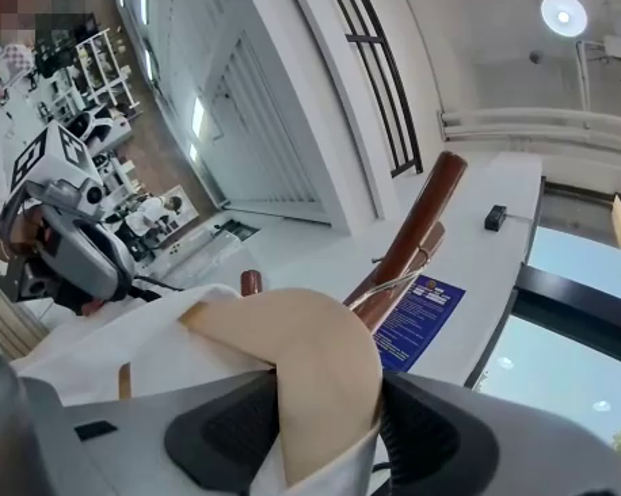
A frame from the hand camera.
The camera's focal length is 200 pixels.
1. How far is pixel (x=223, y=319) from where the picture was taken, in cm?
The camera is 12.1 centimeters from pixel (x=223, y=319).
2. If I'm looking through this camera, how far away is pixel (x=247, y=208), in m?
Depth: 4.071 meters.
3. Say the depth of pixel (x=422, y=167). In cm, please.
Approximately 204.2 centimeters.
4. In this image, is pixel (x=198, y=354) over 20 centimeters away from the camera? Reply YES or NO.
NO
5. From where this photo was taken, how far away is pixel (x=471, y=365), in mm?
About 474 millimeters.
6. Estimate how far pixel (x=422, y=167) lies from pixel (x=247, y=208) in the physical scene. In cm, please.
Somewhere around 321.6 centimeters.
